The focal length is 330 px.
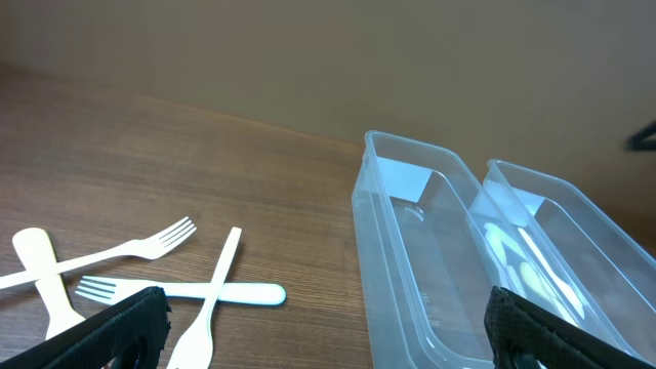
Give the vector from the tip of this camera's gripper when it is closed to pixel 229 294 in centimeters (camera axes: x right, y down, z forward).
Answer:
(-8.4, 5.9, 18.5)

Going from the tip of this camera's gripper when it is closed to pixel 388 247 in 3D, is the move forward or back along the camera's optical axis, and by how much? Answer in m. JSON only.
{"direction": "forward", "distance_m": 0.172}

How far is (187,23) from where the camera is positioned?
1.671 feet

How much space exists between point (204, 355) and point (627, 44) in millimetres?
734

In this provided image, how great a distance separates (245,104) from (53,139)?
0.28 metres

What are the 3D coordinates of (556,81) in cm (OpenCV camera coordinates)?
(39.0, -17.8, 56.6)

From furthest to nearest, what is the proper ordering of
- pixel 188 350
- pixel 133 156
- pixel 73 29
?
pixel 73 29 → pixel 133 156 → pixel 188 350

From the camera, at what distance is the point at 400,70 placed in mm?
554

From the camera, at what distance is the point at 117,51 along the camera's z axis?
53.1 centimetres

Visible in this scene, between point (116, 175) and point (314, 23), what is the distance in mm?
352

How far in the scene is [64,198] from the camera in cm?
32.7

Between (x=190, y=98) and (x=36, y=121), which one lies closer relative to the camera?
(x=36, y=121)

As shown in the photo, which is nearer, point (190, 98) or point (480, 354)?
point (480, 354)

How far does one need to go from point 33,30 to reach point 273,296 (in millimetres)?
575

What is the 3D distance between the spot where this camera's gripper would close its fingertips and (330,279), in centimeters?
24.6

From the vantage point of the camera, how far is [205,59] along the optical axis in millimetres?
540

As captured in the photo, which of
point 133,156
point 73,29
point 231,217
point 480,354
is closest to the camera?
point 480,354

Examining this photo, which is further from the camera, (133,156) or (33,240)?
(133,156)

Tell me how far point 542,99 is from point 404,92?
0.25 m

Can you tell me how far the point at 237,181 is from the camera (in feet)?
1.41

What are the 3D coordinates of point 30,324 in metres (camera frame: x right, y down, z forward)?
(-0.205, 0.095, 0.226)

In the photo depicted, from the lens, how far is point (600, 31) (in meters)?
0.52

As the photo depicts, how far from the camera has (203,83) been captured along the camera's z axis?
0.56m

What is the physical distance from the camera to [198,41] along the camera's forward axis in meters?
0.53

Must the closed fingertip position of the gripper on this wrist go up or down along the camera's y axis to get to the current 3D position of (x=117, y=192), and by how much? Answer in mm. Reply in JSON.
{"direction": "up", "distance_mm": 26}

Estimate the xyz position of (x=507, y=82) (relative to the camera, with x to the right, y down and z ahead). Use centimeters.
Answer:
(30.6, -17.6, 56.7)

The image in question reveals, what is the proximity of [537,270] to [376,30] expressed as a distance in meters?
0.40
